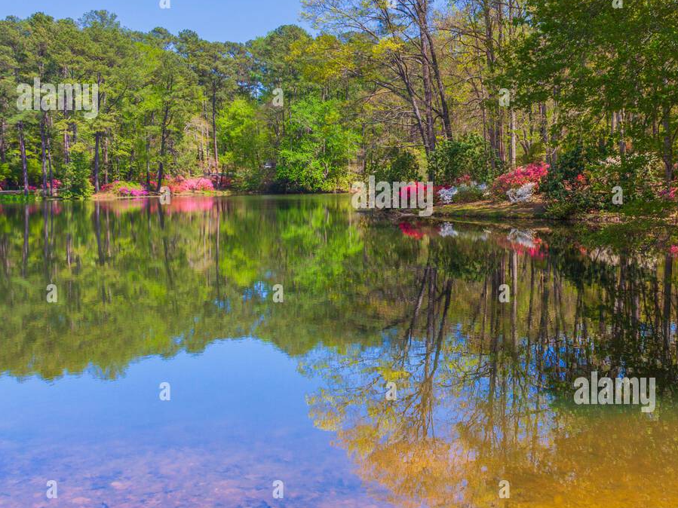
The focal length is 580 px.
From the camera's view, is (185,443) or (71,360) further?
(71,360)

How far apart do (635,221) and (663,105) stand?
228 centimetres

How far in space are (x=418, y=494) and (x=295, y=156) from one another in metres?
60.9

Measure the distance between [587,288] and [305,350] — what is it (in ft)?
21.1

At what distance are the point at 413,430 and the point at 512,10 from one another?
28926 millimetres

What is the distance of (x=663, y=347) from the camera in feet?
24.9

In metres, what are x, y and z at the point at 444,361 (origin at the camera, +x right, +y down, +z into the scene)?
(1.43, 1.44, 7.76)

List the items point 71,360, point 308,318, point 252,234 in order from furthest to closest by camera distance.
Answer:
point 252,234 → point 308,318 → point 71,360

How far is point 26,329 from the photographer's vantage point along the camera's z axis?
10.1 m

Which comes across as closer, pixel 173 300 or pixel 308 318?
pixel 308 318

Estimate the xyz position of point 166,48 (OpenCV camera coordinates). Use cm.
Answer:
(-2295, -2764, 7915)

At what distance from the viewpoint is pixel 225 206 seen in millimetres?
46599

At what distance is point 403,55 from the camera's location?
32283 mm

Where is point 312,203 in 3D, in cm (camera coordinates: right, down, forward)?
(-207, -417, 4809)

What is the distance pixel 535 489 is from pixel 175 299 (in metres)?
9.39

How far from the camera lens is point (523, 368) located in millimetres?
7254

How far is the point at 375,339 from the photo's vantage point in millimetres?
9012

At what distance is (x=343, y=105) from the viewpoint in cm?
3687

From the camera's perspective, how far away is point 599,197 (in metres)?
21.9

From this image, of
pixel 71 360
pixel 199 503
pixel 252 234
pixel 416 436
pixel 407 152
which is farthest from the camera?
pixel 407 152

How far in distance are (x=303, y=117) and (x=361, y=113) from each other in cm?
2829

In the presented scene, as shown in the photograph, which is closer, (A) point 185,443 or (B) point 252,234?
(A) point 185,443

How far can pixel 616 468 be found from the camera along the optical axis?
460cm
